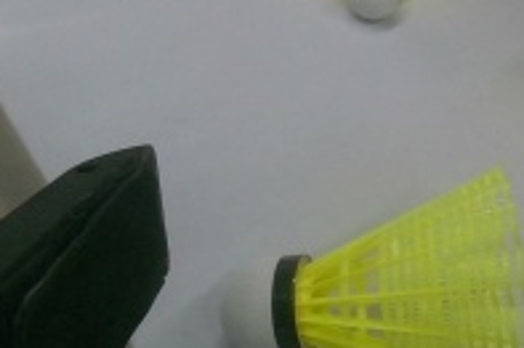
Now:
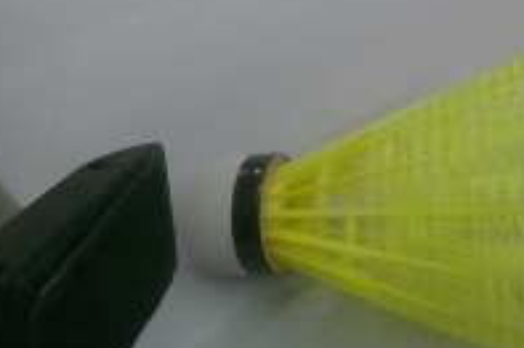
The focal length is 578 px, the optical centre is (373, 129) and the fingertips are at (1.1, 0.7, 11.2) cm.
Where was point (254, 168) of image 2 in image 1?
[287, 266]
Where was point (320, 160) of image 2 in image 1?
[340, 258]
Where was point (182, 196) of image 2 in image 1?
[230, 289]
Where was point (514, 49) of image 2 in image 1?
[484, 164]
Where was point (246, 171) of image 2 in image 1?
[280, 269]
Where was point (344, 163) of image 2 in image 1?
[360, 259]
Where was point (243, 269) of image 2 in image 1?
out of view
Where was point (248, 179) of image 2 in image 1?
[283, 275]
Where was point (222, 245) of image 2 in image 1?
[263, 330]
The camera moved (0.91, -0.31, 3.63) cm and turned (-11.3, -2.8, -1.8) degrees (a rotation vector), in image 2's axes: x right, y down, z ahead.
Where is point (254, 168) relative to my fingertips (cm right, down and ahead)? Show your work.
Match in image 1: (287, 266)
Lens distortion: small
With the camera's turn undone = (287, 266) rotated by (11.3, 2.8, 1.8) degrees = (315, 147)
Shift in x = 315 − 254 = 61 px
Pixels from centre = 315 − 373 = -58 px
Depth = (focal length × move right − pixels from centre × move ahead) ÷ shift = (578 × 0.91 − (-58) × 3.63) ÷ 61 = (525.98 − (-210.54)) ÷ 61 = 736.52 ÷ 61 = 12.1 cm
Right of the camera = (x − centre x) × depth ÷ focal length = (254 − 373) × 12.1 ÷ 578 = -2.5 cm
Down from the camera = (y − centre y) × depth ÷ focal length = (168 − 129) × 12.1 ÷ 578 = 0.8 cm
From the fingertips = (right, down, depth) − fingertips = (-2.5, 0.8, 12.1) − (1.1, 0.7, 11.2) = (-3.6, 0.1, 0.9) cm
Would the fingertips close on that exact spot? maybe
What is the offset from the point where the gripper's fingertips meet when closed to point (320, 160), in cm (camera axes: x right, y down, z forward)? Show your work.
Match in image 1: (340, 258)
Lens distortion: small
With the camera's turn undone = (340, 258) rotated by (11.3, 2.8, 1.8) degrees = (367, 141)
Shift in x = 367 − 320 = 47 px
Pixels from centre = 367 − 373 = -6 px
Depth = (focal length × move right − pixels from centre × move ahead) ÷ shift = (578 × 0.91 − (-6) × 3.63) ÷ 47 = (525.98 − (-21.78)) ÷ 47 = 547.76 ÷ 47 = 11.7 cm
Right of the camera = (x − centre x) × depth ÷ focal length = (320 − 373) × 11.7 ÷ 578 = -1.1 cm
Down from the camera = (y − centre y) × depth ÷ focal length = (160 − 129) × 11.7 ÷ 578 = 0.6 cm
From the fingertips = (right, down, depth) − fingertips = (-1.1, 0.6, 11.7) − (1.1, 0.7, 11.2) = (-2.2, -0.1, 0.5) cm
Would the fingertips close on that exact spot? maybe
